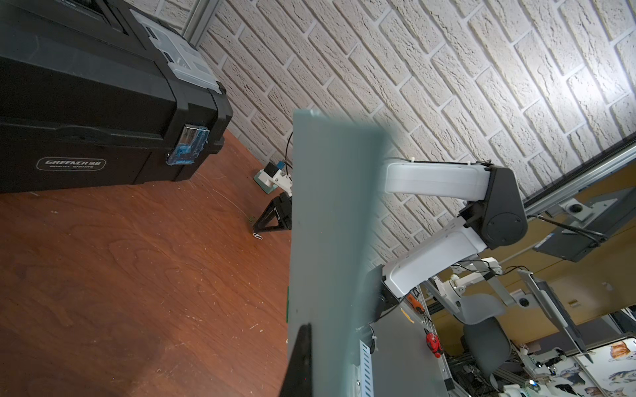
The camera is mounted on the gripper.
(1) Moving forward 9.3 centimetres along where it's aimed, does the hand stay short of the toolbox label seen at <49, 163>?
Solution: yes
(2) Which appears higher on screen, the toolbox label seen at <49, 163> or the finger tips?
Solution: In the camera image, the toolbox label seen at <49, 163> appears higher than the finger tips.
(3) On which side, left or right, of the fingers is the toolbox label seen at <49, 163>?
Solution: To grasp the toolbox label seen at <49, 163>, the jaws have to slide left.
